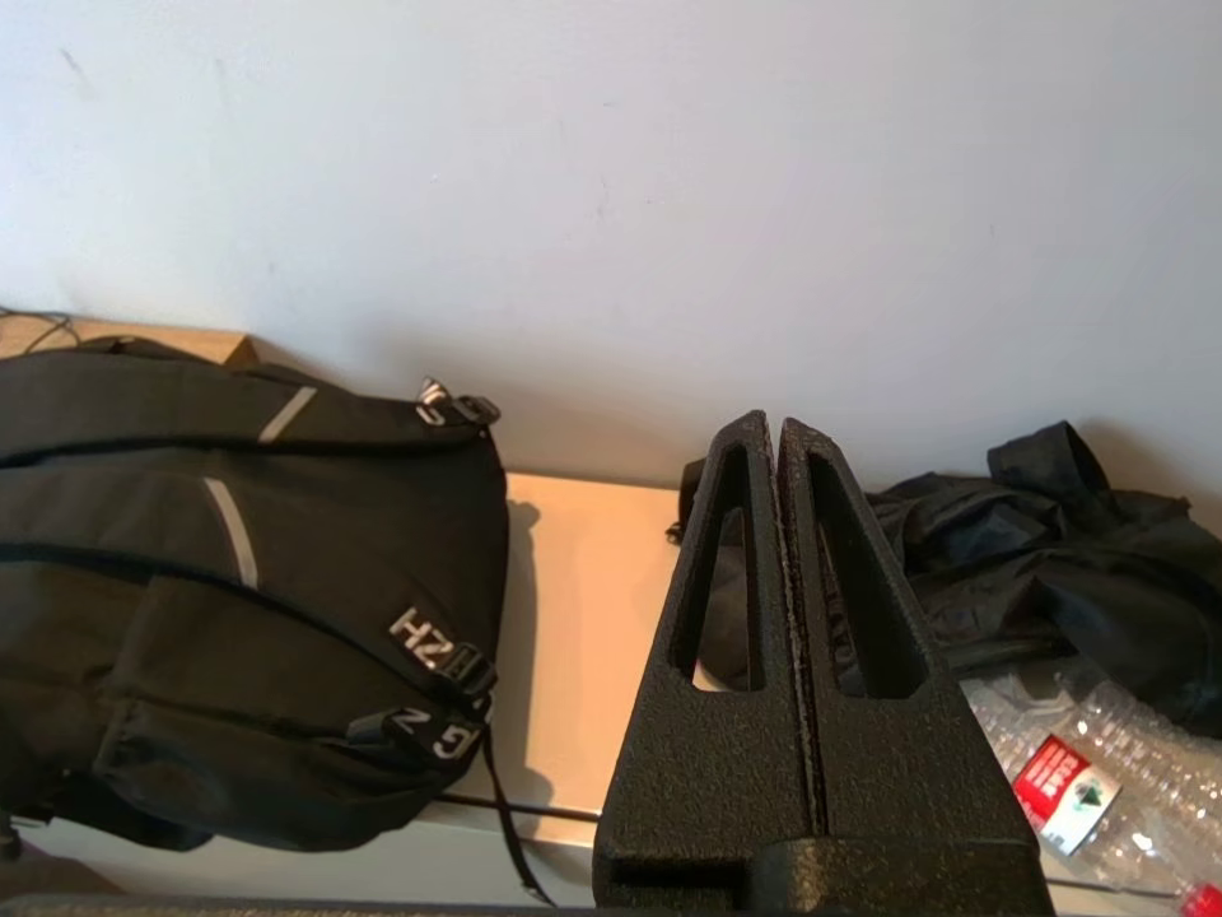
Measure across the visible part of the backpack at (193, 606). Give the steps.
Real span ≈ 33.6 cm
Edges: (183, 847), (205, 360)
Span in pixels = √((205 − 183)² + (847 − 360)²) = 487 px
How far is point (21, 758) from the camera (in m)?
0.434
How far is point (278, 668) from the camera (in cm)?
48.9
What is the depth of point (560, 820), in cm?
62.5
